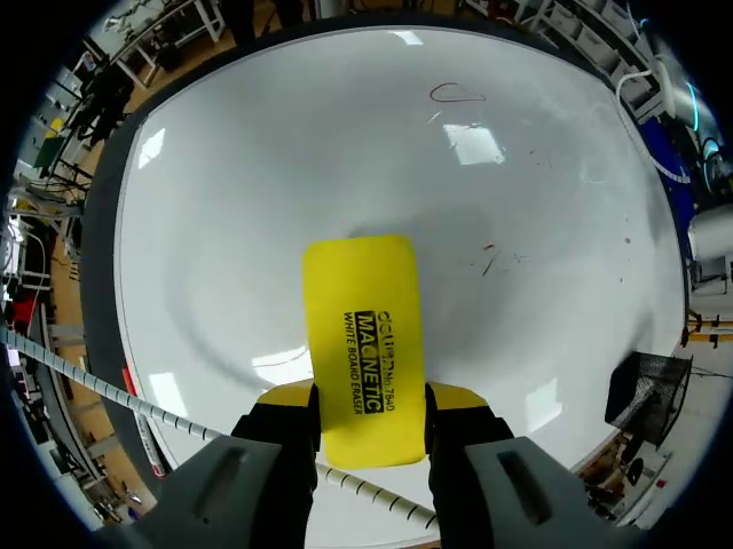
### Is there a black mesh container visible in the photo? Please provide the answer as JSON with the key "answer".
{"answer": "yes"}

### Please tell me the depth of the yellow eraser at 361,342 as seen from the camera. Use mm. Roughly is fine.
The photo places the yellow eraser at 361,342 at a depth of 94 mm.

### Work out how far the yellow eraser at 361,342 is from the surface at 550,175. Use mm. Roughly is fine.
The distance from the yellow eraser at 361,342 to the surface at 550,175 is 211 mm.

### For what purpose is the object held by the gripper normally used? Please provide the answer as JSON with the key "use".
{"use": "wiping marks off a whiteboard"}

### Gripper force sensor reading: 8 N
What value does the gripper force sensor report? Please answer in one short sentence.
The gripper force sensor reports 8 N.

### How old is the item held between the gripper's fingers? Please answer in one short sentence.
The age of the item cannot be determined from the photo.

